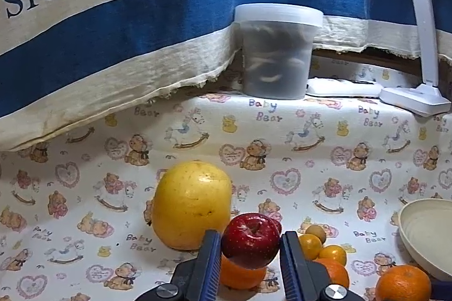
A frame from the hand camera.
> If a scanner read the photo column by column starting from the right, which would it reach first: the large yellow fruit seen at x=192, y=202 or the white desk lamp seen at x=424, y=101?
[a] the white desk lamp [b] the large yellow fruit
a
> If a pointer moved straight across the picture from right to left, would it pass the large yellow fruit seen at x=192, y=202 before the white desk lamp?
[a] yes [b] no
b
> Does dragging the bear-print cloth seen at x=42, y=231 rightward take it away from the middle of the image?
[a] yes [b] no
b
